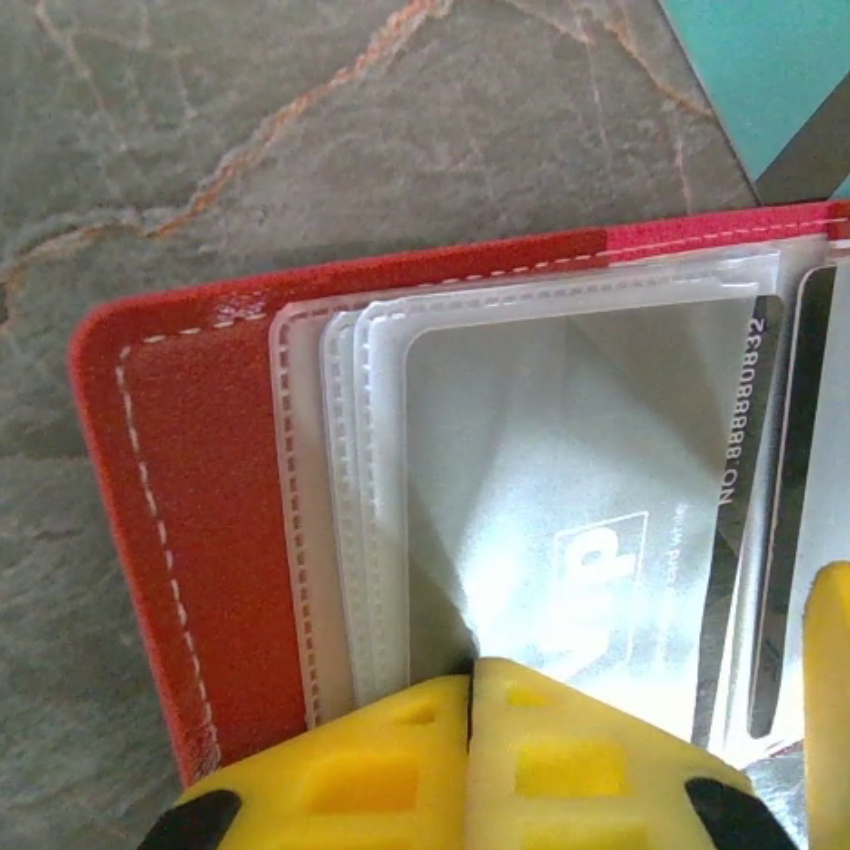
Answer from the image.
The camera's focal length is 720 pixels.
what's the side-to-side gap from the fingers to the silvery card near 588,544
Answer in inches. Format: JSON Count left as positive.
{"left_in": -0.6}
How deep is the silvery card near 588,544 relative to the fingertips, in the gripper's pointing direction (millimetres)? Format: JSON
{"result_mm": 11}
